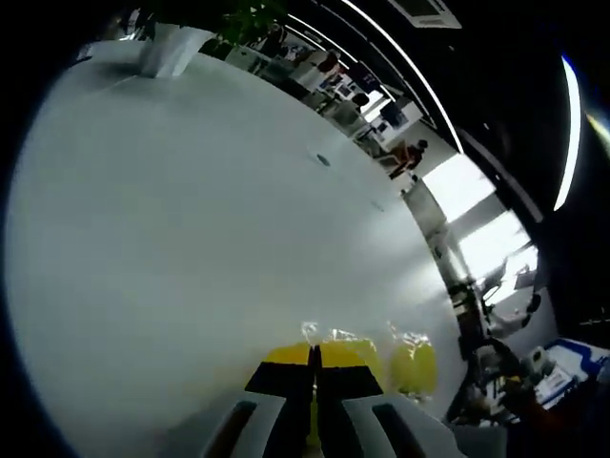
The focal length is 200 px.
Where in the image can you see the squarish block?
(355, 345)

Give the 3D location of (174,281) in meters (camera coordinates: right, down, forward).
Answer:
(-0.099, 0.022, 0.116)

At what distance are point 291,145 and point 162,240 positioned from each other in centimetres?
32.9

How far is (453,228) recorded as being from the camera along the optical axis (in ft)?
13.201

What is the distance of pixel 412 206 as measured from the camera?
4.321 feet

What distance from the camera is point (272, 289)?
17.3 centimetres

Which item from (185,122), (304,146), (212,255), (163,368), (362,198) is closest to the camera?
(163,368)

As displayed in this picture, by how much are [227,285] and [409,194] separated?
1.414 m

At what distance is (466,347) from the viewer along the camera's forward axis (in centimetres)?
52.3

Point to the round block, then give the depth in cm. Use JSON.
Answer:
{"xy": [413, 367], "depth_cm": 19.6}

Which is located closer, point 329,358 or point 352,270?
point 329,358

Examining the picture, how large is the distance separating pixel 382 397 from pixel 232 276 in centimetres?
13.7

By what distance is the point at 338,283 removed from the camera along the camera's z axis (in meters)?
0.242

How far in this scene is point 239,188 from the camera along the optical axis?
8.26 inches

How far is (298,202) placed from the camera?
27.5cm

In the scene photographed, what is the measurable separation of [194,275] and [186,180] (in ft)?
0.329

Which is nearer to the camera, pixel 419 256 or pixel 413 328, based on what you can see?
pixel 413 328

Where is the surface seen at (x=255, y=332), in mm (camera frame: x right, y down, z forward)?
(-45, 64, 141)

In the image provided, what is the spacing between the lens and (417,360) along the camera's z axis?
20.7cm
